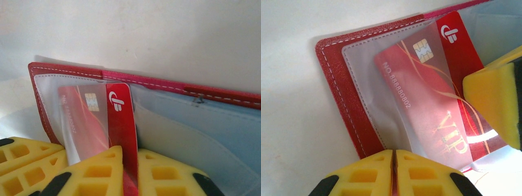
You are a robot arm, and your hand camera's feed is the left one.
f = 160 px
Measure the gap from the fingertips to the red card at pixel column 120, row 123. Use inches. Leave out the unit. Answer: 0.9
